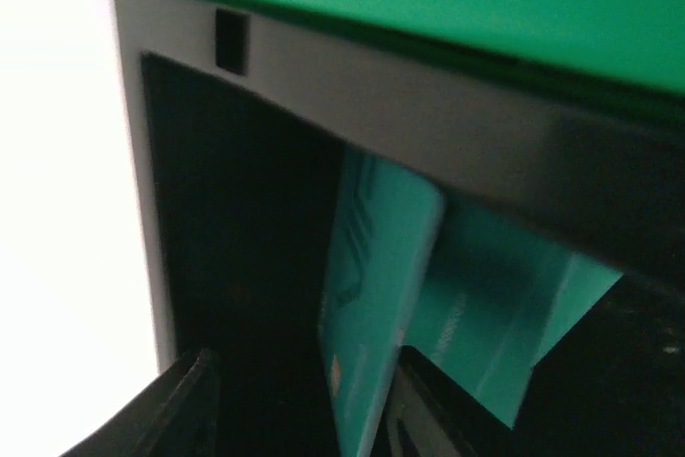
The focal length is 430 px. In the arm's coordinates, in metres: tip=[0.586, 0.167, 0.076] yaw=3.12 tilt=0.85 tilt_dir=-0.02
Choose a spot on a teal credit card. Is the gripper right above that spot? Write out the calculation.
Teal credit card: at (378, 277)
Where the gripper would land: (348, 345)
Error right in the picture: about 0.008 m
Error up in the picture: about 0.023 m
Picture right, in the arm's axes = (cos(yaw), sin(yaw)) = (cos(3.12), sin(3.12)) = (-1.000, 0.022)
Picture up, in the arm's axes = (-sin(yaw), cos(yaw)) = (-0.022, -1.000)
Move = error right * picture right + error up * picture up = 0.008 * (-1.000, 0.022) + 0.023 * (-0.022, -1.000) = (-0.009, -0.023) m
Target = tip + move = (0.586, 0.167) + (-0.009, -0.023) = (0.577, 0.144) m
Distance to move = sqrt((-0.009)^2 + (-0.023)^2) = 0.025 m
Lined up (within 0.02 m)? 0.025 >= 0.02, so no
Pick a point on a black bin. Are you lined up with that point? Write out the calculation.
Black bin: at (193, 106)
Where the gripper would land: (348, 345)
Error right in the picture: about -0.018 m
Error up in the picture: about 0.058 m
Picture right, in the arm's axes = (cos(yaw), sin(yaw)) = (cos(3.12), sin(3.12)) = (-1.000, 0.022)
Picture up, in the arm's axes = (-sin(yaw), cos(yaw)) = (-0.022, -1.000)
Move = error right * picture right + error up * picture up = -0.018 * (-1.000, 0.022) + 0.058 * (-0.022, -1.000) = (0.017, -0.058) m
Target = tip + move = (0.586, 0.167) + (0.017, -0.058) = (0.603, 0.109) m
Distance to move = sqrt(0.017^2 + (-0.058)^2) = 0.060 m
Lined up (within 0.02 m)? 0.060 >= 0.02, so no
